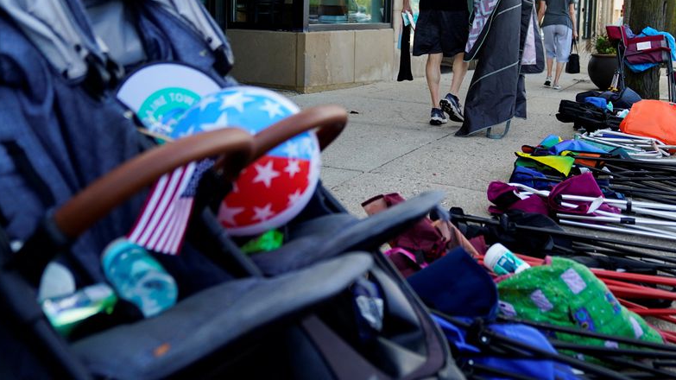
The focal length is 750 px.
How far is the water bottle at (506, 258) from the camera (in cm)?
291.0
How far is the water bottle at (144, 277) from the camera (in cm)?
162.8
